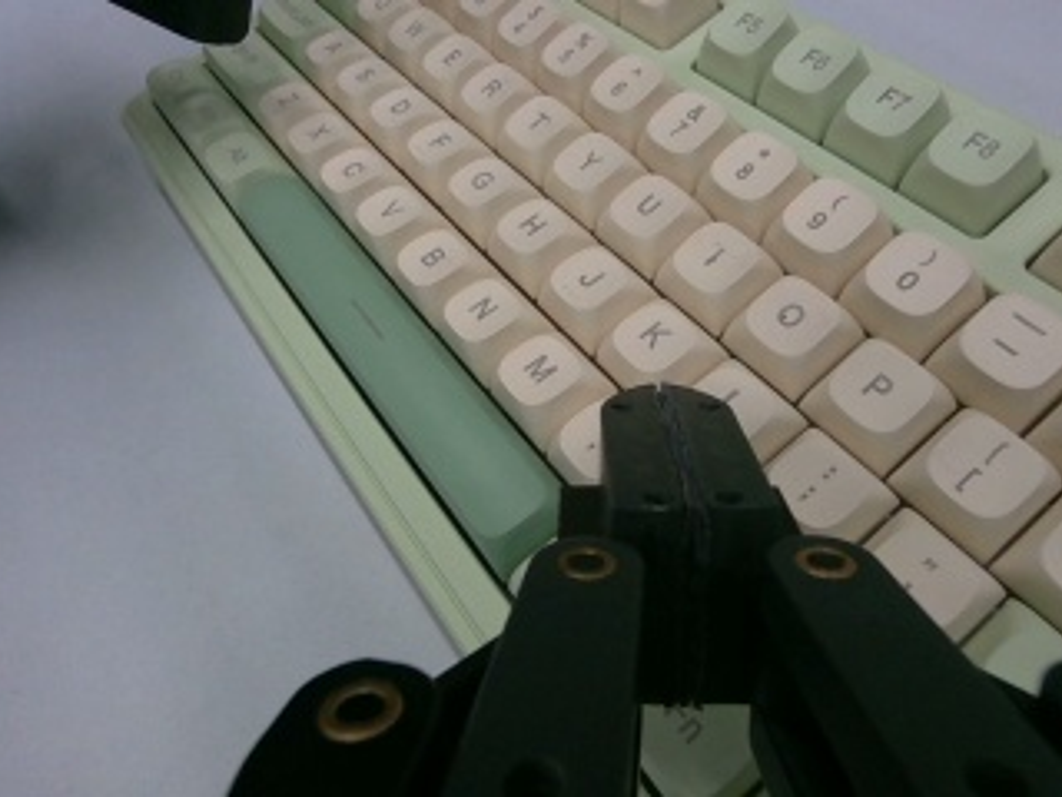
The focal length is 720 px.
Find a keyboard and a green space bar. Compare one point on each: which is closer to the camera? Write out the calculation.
Keyboard: at (535, 204), depth ~ 14.9 cm
Green space bar: at (492, 479), depth ~ 12.1 cm
Comparison: 12.1 < 14.9
Closer to the camera: green space bar
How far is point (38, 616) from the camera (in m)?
0.15
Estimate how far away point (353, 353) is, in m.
0.14
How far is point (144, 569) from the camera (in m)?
0.16
